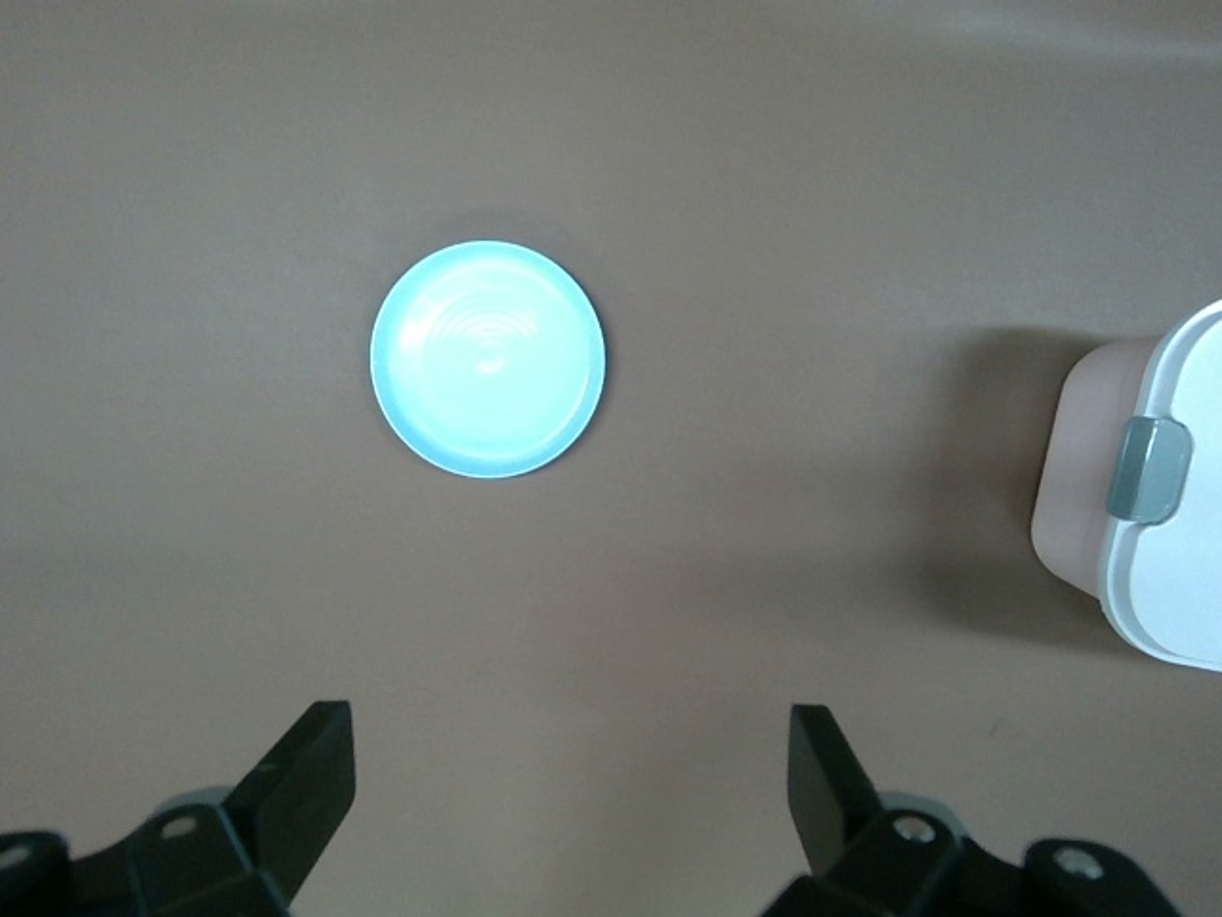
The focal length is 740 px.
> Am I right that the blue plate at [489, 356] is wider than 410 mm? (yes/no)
no
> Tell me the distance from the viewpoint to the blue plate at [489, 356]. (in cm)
59.2 cm
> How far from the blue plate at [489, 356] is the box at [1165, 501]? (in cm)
47.5 cm
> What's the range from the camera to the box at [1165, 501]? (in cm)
45.4 cm
